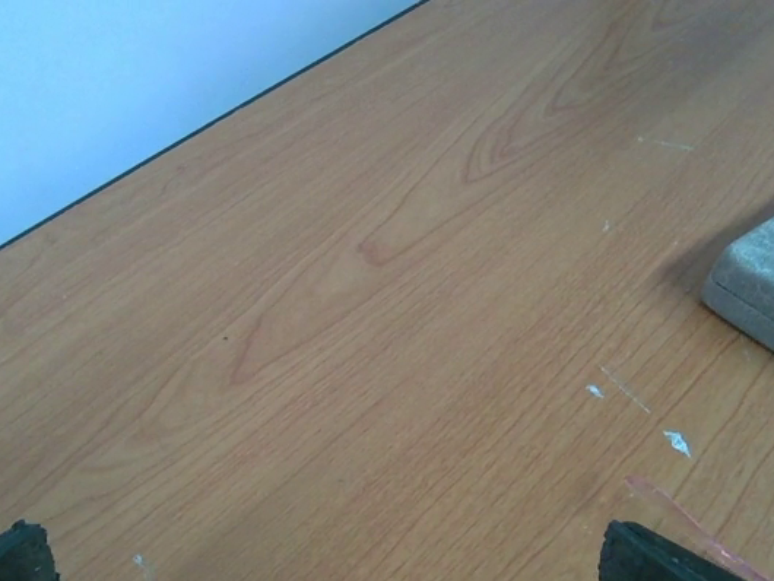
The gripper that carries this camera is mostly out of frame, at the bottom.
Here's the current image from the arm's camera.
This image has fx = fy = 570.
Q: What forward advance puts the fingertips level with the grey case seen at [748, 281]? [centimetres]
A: Roughly 17.2 cm ahead of the tips.
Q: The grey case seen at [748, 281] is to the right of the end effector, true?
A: Yep.
